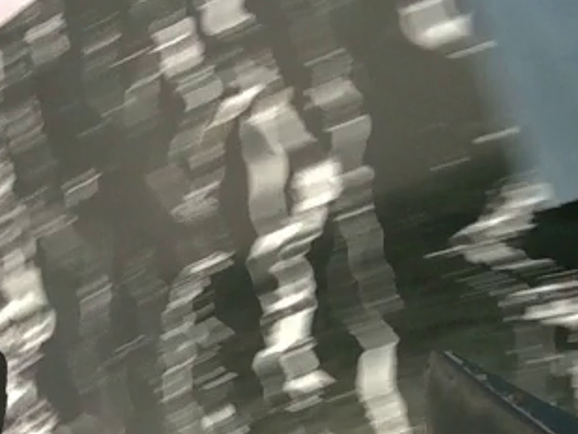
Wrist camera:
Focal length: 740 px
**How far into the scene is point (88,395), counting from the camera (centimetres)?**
42.3

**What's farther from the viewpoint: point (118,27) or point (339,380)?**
point (118,27)

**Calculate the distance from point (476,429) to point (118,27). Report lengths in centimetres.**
36.3

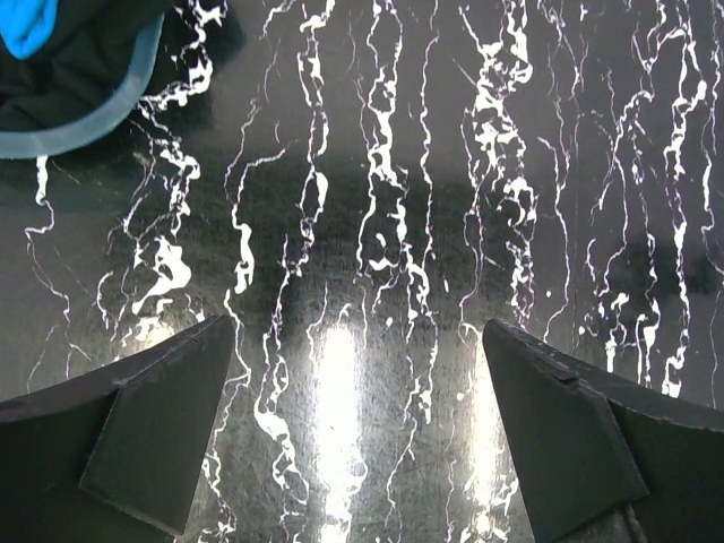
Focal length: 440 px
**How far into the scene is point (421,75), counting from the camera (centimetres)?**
38.6

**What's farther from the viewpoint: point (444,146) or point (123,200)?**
point (444,146)

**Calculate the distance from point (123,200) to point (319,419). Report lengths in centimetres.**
22.1

